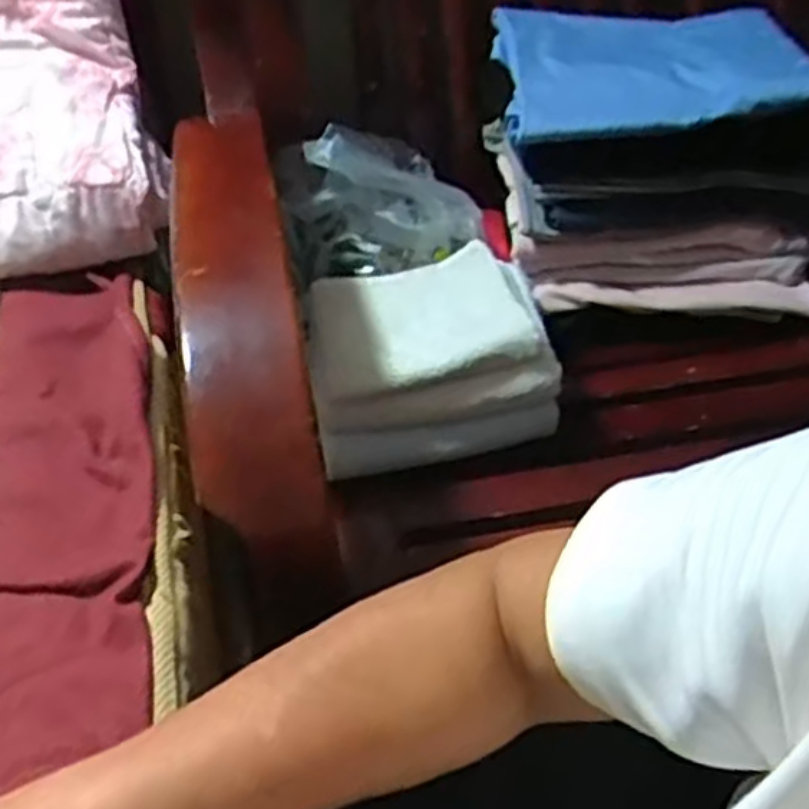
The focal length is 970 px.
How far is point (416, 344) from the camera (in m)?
0.747
